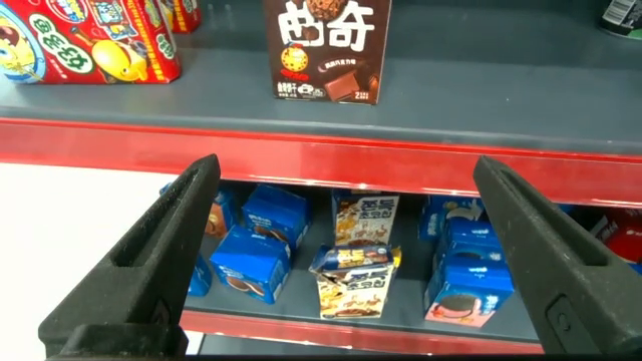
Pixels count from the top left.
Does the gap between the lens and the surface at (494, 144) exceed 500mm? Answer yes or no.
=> no
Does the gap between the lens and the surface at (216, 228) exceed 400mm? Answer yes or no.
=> yes
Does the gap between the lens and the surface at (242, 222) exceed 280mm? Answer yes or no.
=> yes
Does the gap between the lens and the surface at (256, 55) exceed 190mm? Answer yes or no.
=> yes
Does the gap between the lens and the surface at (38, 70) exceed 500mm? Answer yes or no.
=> no
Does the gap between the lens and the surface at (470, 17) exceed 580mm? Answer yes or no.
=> no
